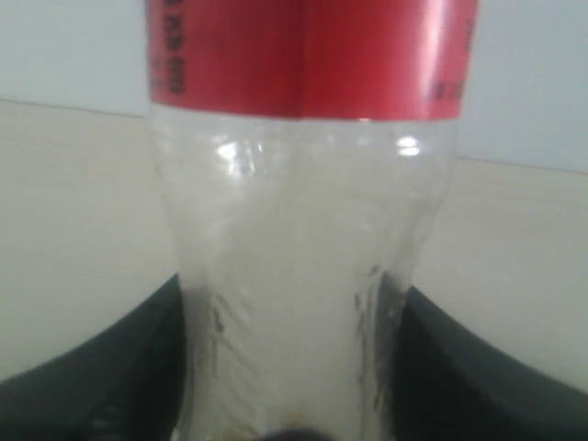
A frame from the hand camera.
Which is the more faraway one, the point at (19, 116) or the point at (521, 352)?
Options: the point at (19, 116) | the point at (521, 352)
the point at (19, 116)
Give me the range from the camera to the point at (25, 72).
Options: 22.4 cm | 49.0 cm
49.0 cm
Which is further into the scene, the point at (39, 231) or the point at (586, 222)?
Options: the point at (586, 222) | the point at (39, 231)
the point at (586, 222)
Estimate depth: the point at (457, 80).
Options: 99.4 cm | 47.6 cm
47.6 cm
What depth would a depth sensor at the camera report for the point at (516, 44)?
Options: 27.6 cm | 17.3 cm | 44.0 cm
44.0 cm
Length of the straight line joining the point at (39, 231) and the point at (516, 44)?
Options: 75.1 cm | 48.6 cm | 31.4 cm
48.6 cm
